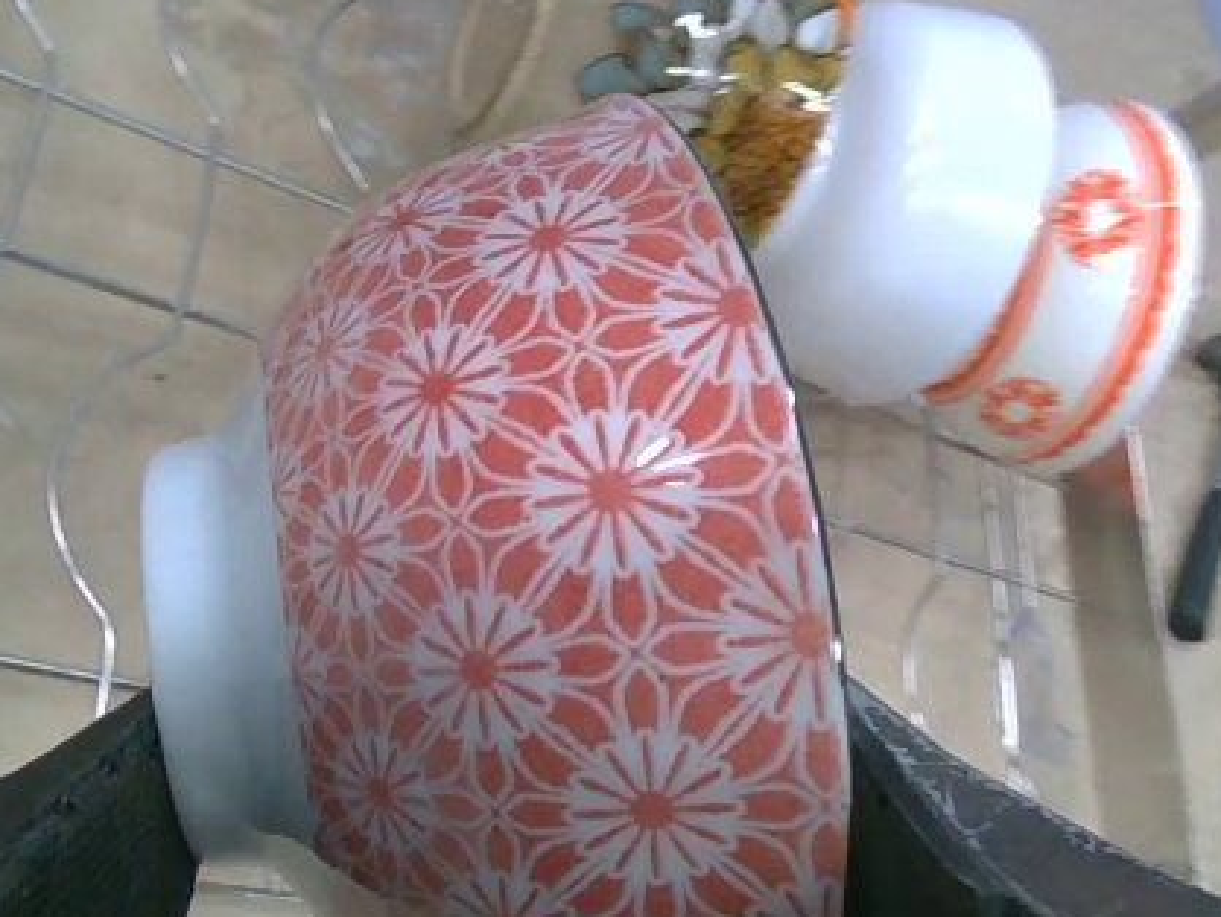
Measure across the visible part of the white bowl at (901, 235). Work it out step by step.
Physical size ≈ 10.2 cm
Edges: (832, 393), (995, 14)
Size in pixels = √((995 - 832)² + (393 - 14)²) = 413 px
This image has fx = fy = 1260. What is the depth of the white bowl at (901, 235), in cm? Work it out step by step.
Distance = focal length · physical size / size in pixels = 1260 · 10.2 / 413 = 31.1 cm
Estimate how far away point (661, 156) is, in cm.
11.7
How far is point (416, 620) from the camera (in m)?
0.10
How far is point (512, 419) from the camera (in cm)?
10.2
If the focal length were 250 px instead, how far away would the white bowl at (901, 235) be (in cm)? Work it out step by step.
Distance = focal length · physical size / size in pixels = 250 · 10.2 / 413 = 6.2 cm
